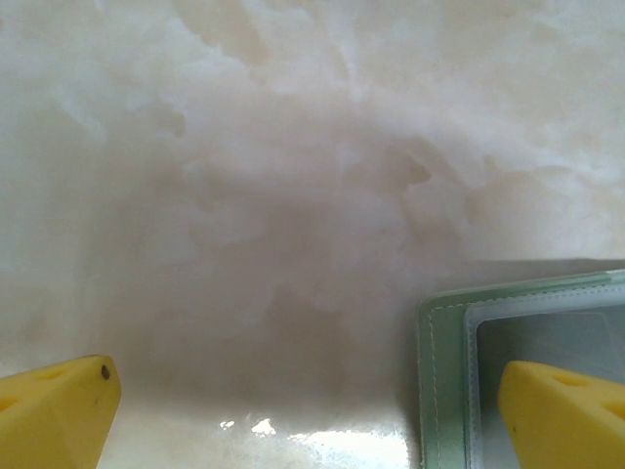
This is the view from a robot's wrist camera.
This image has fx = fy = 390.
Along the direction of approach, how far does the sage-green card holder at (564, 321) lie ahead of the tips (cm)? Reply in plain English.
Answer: The approach-axis offset between the TCP and the sage-green card holder at (564, 321) is 1.7 centimetres.
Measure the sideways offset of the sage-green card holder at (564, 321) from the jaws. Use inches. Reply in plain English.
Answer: Lining my fingers up with the sage-green card holder at (564, 321) takes a sideways move of 2.8 inches right.
